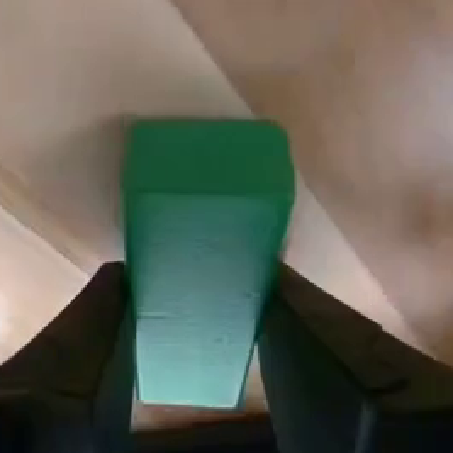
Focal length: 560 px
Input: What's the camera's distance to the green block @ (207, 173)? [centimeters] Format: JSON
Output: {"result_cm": 8.0}
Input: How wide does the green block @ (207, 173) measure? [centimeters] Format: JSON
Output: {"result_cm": 2.4}
